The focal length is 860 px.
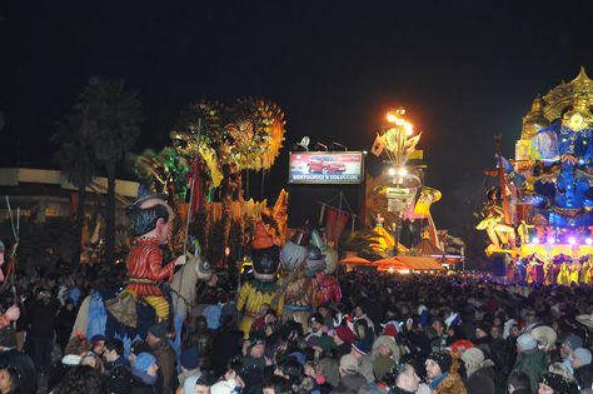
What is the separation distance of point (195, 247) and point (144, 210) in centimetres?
280

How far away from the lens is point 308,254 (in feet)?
55.8

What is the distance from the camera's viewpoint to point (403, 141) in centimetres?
7262

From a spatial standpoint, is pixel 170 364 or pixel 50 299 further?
pixel 50 299

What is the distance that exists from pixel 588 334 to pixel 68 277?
1456 centimetres

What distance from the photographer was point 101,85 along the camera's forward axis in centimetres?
3964

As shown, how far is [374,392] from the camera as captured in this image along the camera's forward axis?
715 centimetres

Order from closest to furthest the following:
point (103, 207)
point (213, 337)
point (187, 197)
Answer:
point (213, 337), point (187, 197), point (103, 207)

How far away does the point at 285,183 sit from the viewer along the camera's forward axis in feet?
246

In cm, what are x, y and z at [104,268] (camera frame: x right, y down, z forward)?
(-658, 244, 2967)

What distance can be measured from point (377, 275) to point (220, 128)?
67.6 feet

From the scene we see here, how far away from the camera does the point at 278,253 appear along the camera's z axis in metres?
16.1

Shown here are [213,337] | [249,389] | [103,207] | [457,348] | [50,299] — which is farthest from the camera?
[103,207]

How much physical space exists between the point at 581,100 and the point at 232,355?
46.3 metres

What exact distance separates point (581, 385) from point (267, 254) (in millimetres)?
7908

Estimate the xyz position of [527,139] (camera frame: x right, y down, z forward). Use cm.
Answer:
(1464, -365, 5462)

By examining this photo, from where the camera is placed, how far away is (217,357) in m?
11.5

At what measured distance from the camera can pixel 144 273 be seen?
482 inches

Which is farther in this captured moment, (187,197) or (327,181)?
(327,181)

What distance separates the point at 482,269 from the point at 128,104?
43.7 meters

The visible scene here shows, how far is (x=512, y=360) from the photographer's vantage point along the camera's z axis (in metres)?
11.6

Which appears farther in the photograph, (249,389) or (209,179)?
(209,179)

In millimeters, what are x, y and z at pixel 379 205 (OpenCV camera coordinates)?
(7089, 744, 73537)
